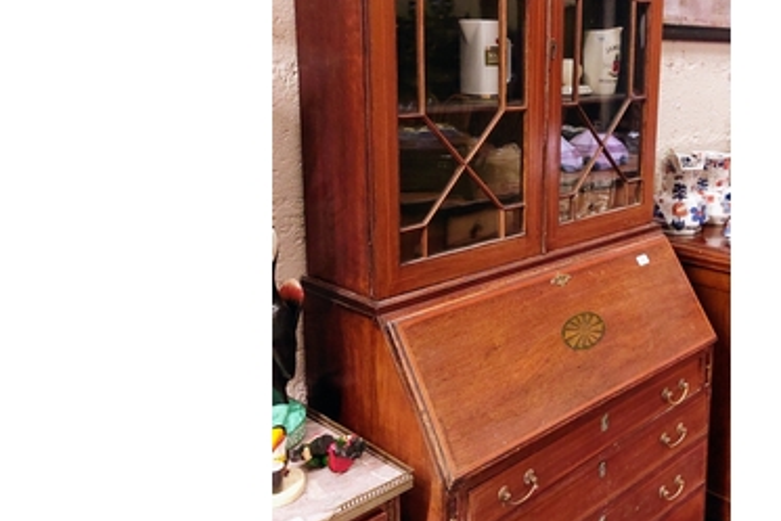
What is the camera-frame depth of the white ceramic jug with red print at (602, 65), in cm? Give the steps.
Edges: (603, 28), (599, 94)
Actual size parallel to the image plane ≈ 13.9 cm
Apparent size = √((603 - 599)² + (94 - 28)²) = 66 px
Focal length ≈ 740 px
Distance = focal length · actual size / apparent size = 740 · 13.9 / 66 = 155.8 cm
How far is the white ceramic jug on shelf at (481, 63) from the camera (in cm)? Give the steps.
Edges: (484, 19), (485, 98)
Actual size parallel to the image plane ≈ 14.1 cm
Apparent size = √((485 - 484)² + (98 - 19)²) = 79 px
Distance = focal length · actual size / apparent size = 740 · 14.1 / 79 = 132.1 cm
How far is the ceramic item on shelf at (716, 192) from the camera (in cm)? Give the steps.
Edges: (716, 151), (716, 224)
Actual size parallel to the image plane ≈ 20.7 cm
Apparent size = 224 - 151 = 73 px
Distance = focal length · actual size / apparent size = 740 · 20.7 / 73 = 209.8 cm
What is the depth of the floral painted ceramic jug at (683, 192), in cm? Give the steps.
Edges: (680, 153), (680, 233)
Actual size parallel to the image plane ≈ 22.3 cm
Apparent size = 233 - 153 = 80 px
Distance = focal length · actual size / apparent size = 740 · 22.3 / 80 = 206.3 cm
